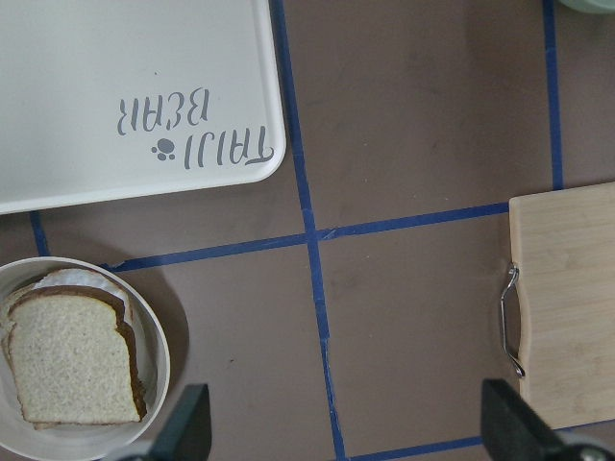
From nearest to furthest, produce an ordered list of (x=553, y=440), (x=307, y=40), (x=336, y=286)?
(x=553, y=440)
(x=307, y=40)
(x=336, y=286)

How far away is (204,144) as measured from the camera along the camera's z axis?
396mm

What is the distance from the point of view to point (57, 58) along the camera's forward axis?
380 millimetres

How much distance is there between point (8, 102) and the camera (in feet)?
1.258

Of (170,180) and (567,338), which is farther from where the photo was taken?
(567,338)

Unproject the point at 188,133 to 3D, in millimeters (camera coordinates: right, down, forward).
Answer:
(-106, -86, 394)

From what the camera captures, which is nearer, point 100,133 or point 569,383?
point 100,133

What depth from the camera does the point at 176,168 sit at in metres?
0.398

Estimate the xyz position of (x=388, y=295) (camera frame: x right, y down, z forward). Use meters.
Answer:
(0.076, 0.062, 0.428)

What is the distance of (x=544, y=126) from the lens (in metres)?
0.409

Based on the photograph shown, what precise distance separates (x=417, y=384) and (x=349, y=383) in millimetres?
68

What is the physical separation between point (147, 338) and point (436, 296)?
0.914ft

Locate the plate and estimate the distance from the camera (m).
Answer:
(159, 354), 0.419 m

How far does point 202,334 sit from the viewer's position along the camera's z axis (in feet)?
1.404

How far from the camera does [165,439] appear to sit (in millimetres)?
113

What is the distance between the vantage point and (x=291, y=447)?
0.450 metres

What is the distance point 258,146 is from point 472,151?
0.639 feet

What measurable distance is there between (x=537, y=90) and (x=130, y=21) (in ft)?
1.191
